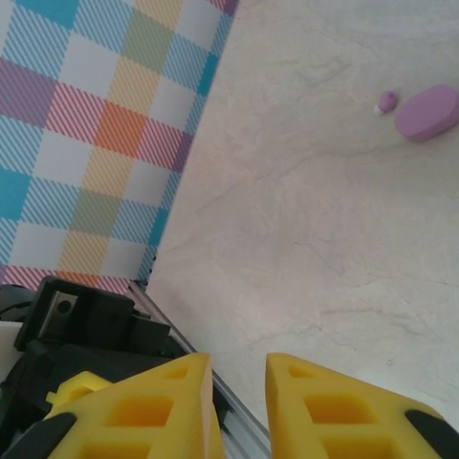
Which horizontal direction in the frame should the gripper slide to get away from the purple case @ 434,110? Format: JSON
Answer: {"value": "left"}
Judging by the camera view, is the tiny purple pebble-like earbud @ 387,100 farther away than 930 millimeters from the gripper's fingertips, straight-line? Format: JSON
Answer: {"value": false}
